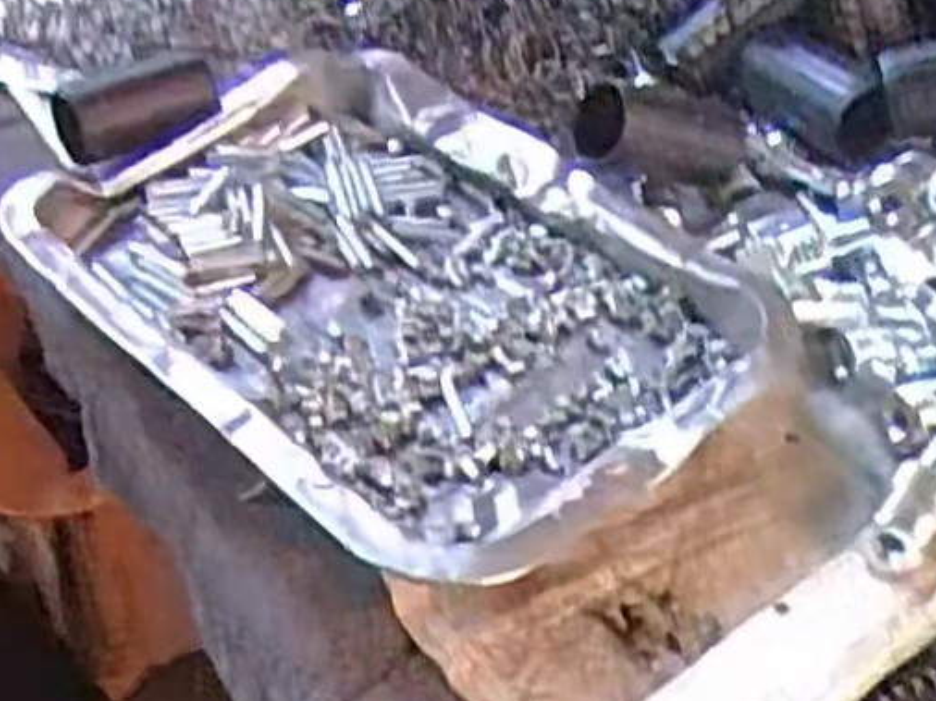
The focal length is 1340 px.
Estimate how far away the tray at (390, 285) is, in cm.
47.2
